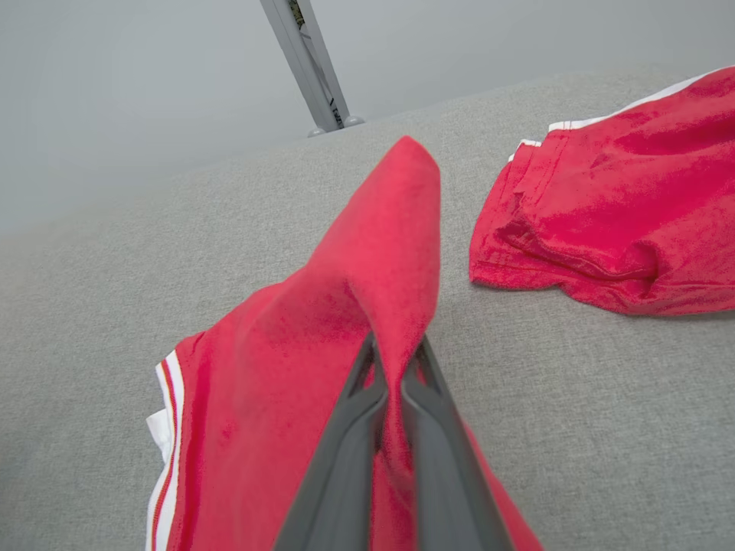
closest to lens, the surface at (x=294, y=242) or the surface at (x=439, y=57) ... the surface at (x=294, y=242)
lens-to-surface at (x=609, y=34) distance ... 0.560 metres
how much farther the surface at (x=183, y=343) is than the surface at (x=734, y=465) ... 0.116 metres
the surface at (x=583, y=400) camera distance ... 0.175 metres
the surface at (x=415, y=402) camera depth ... 0.073 metres
